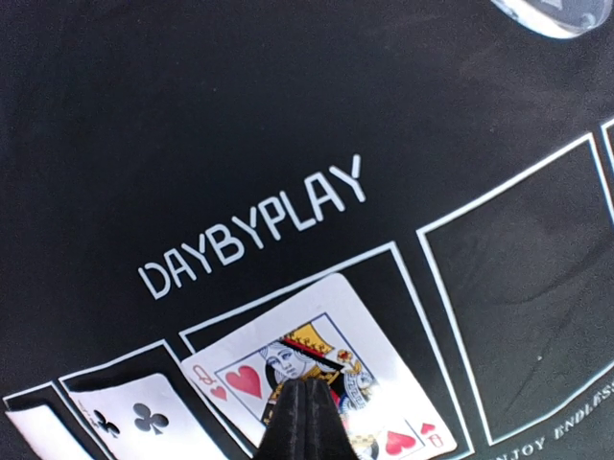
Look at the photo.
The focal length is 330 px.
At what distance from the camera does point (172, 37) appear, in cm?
7.8 centimetres
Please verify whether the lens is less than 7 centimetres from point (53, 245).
Nope
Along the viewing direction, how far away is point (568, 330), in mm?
83 millimetres
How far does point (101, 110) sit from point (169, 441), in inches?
4.8 inches
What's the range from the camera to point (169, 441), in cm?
10.0 centimetres
